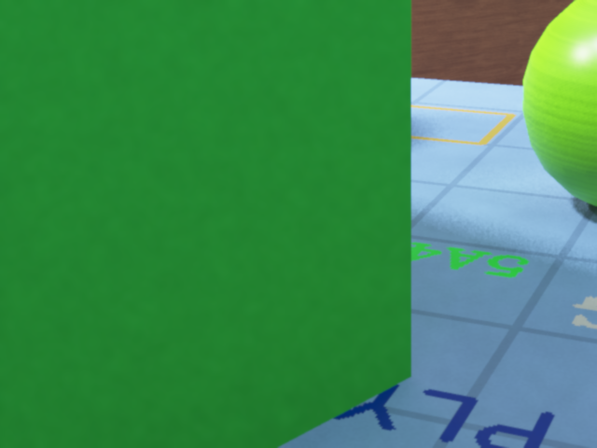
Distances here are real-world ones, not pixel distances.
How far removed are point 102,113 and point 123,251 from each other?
0.98 inches

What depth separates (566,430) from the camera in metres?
0.237

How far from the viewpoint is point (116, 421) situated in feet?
0.666

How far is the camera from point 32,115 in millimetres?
176

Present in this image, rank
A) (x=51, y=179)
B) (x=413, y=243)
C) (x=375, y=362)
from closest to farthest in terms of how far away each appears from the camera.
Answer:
(x=51, y=179) → (x=375, y=362) → (x=413, y=243)

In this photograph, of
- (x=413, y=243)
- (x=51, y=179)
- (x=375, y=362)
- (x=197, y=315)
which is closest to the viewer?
(x=51, y=179)

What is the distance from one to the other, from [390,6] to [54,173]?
81 mm

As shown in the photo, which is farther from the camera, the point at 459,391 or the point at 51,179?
the point at 459,391

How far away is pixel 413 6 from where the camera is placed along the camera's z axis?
3370mm

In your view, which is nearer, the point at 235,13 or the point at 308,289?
the point at 235,13

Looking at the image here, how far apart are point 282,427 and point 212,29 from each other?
0.086m

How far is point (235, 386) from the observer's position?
0.222 meters

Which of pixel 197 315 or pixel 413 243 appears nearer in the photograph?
pixel 197 315

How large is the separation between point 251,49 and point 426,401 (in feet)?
0.303

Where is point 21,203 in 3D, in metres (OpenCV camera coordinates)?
(-0.044, -0.003, 0.179)

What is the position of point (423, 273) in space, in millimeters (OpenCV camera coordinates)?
(35, 14, 316)

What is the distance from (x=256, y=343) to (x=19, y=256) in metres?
0.059

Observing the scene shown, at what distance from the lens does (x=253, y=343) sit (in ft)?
0.730

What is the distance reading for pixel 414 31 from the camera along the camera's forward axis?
3.398m

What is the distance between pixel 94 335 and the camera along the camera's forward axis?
195 millimetres

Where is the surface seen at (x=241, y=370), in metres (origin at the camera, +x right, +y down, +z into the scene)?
(-0.011, 0.029, 0.222)

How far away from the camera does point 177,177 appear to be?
0.654 feet

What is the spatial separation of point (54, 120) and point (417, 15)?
3.286 metres
